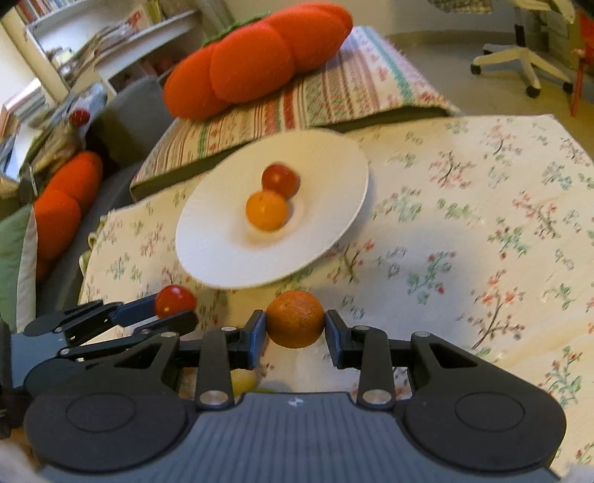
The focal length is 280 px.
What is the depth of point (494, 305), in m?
0.166
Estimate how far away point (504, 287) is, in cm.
16.9
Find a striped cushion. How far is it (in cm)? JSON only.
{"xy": [368, 81], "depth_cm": 31.0}
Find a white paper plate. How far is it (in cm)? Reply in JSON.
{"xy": [221, 250], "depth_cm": 27.4}
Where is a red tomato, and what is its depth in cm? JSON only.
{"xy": [279, 178], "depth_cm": 28.1}
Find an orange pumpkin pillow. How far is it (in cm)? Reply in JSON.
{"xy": [258, 57], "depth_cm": 29.4}
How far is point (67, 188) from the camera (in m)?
0.409
